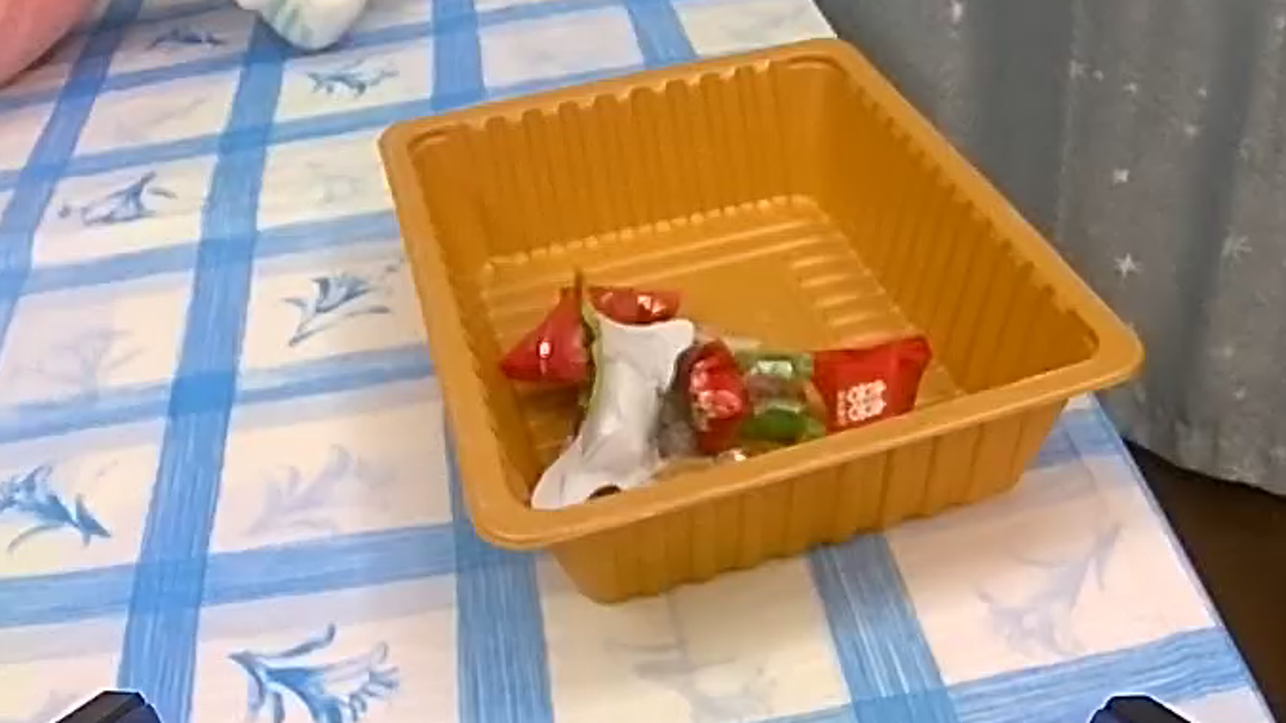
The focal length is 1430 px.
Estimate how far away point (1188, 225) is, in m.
1.350
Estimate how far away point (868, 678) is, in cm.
42.1
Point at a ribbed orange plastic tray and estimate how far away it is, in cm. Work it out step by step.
Location: (995, 225)
Edges: (440, 381), (1039, 235)
Apparent size = √((1039 − 440)² + (381 − 235)²) = 617 px
Real size ≈ 21.1 cm
Distance = focal length × real size ÷ apparent size = 1430 × 21.1 ÷ 617 = 48.9 cm
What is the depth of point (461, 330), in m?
0.475
